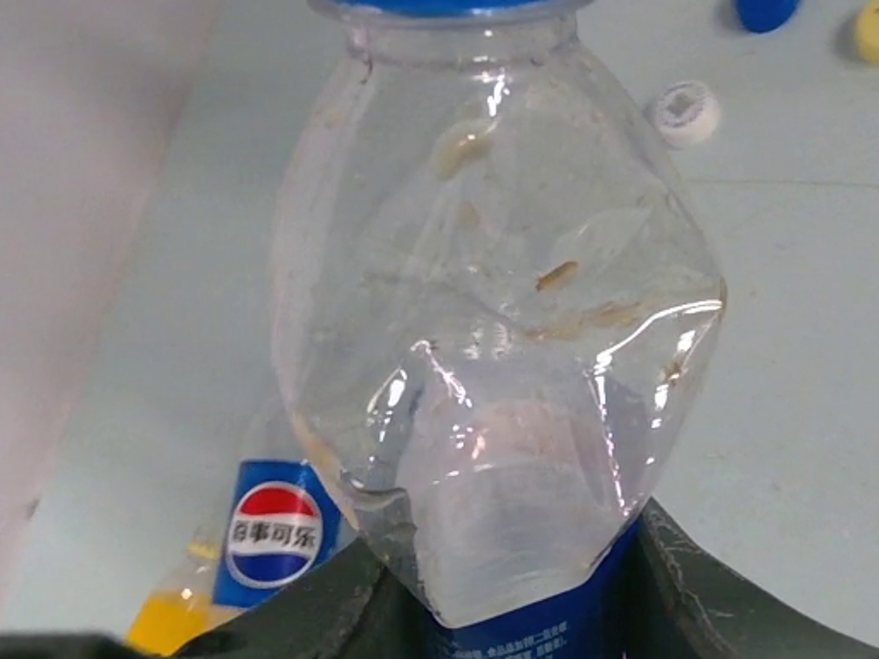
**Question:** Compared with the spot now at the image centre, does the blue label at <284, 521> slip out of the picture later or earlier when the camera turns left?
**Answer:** later

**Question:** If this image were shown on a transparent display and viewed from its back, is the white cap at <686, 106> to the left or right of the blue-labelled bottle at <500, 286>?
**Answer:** left

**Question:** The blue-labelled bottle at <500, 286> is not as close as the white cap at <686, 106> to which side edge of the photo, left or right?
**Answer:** right

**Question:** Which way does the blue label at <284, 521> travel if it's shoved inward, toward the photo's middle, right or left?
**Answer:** right

